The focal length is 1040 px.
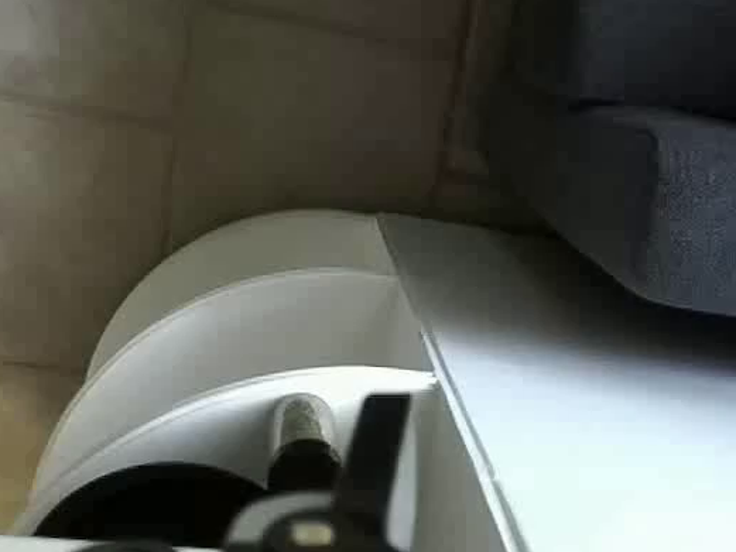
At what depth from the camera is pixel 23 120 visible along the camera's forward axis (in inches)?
47.42

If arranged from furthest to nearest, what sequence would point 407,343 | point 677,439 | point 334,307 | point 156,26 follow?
point 156,26 > point 334,307 > point 407,343 > point 677,439

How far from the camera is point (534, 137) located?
907mm

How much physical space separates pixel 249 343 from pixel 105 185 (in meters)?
0.395

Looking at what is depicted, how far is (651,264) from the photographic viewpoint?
665 mm

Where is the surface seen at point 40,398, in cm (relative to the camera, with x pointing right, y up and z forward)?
(-38.7, -14.8, 128.8)

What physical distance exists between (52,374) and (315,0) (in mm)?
538

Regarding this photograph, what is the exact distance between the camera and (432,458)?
64.5cm

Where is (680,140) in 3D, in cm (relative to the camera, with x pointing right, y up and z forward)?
(20.3, 8.9, 66.0)

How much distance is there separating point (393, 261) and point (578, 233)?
248mm

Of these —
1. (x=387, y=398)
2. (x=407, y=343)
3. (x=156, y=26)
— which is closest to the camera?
(x=387, y=398)

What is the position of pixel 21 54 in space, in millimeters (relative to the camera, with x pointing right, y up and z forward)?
(-368, 238, 1185)

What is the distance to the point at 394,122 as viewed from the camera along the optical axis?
4.016 feet

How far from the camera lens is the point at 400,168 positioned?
1.238 meters

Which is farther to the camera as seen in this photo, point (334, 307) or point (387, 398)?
point (334, 307)

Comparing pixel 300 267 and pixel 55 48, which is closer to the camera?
pixel 300 267

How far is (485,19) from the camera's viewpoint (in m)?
1.197

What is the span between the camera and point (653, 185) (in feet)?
2.160

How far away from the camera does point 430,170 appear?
124.0 centimetres

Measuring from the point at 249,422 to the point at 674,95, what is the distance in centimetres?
42.4

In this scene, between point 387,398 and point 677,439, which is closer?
point 387,398

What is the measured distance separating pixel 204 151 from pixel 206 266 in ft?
0.693

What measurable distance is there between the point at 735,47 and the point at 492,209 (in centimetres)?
48.3
